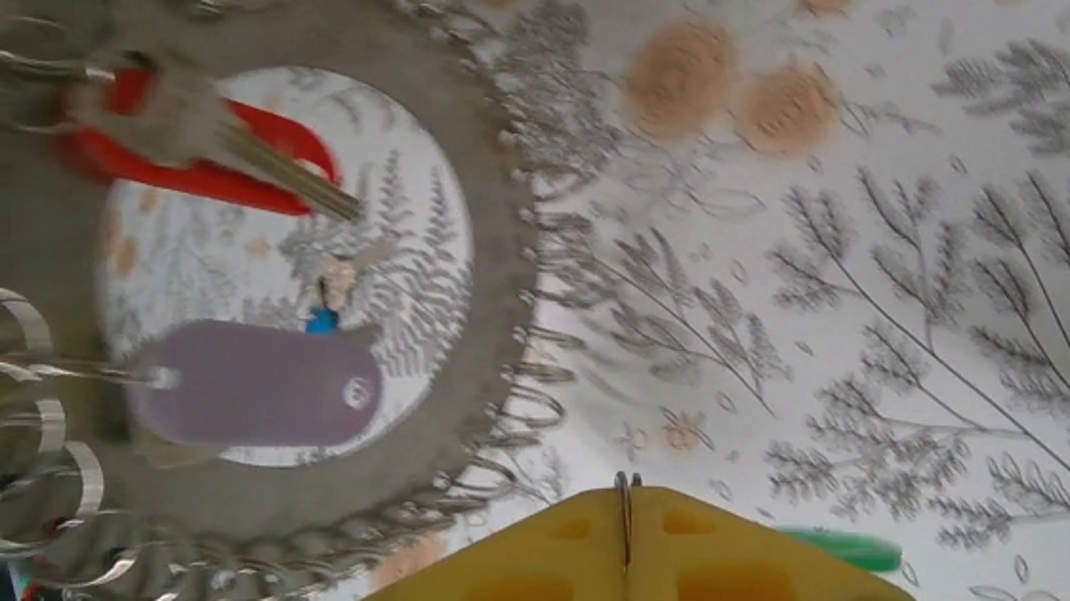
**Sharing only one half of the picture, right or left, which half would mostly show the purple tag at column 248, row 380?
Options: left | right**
left

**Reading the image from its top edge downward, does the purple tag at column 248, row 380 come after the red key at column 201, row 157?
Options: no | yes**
yes

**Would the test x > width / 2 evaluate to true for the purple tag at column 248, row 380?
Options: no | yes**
no

